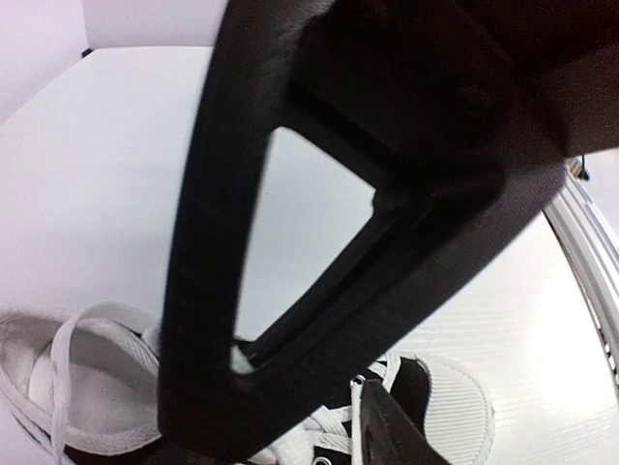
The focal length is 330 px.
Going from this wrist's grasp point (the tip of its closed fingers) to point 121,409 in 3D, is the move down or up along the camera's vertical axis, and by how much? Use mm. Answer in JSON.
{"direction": "down", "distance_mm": 31}

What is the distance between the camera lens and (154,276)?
20.6cm

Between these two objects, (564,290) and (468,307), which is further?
(564,290)

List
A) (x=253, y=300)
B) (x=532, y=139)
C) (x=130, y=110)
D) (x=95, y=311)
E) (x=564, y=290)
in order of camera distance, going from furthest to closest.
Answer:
(x=130, y=110), (x=564, y=290), (x=253, y=300), (x=95, y=311), (x=532, y=139)

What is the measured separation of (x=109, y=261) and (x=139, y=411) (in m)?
0.123

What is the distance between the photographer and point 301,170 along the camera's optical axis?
298 mm

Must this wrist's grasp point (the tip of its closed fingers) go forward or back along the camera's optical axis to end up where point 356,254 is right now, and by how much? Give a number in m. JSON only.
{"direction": "back", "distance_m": 0.029}

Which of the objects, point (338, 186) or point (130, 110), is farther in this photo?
point (130, 110)

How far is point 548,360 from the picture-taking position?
0.624 ft

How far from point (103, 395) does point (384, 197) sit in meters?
0.148

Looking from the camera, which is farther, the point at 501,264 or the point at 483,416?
the point at 501,264

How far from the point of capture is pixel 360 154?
0.209ft

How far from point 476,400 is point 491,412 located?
0.012m

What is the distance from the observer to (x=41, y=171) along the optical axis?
0.261m

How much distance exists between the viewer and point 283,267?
0.739 feet

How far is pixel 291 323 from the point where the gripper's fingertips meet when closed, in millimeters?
52

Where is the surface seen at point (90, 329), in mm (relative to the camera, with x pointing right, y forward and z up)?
(-76, 99, -37)

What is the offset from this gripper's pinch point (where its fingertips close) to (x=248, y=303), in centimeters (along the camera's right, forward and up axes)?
(-3.3, 11.1, 0.4)

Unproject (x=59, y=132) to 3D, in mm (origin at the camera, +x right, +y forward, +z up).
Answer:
(-285, 307, 112)

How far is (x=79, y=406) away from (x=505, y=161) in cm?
18.0

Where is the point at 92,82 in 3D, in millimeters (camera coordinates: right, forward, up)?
(-313, 396, 217)

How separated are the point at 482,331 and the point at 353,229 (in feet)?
0.416

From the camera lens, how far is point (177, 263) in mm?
39

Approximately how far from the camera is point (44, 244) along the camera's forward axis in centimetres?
20.8

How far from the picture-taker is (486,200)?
45 millimetres

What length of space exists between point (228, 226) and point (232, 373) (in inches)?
0.86

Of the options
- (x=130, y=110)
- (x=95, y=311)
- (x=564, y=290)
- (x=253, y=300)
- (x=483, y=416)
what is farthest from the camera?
(x=130, y=110)
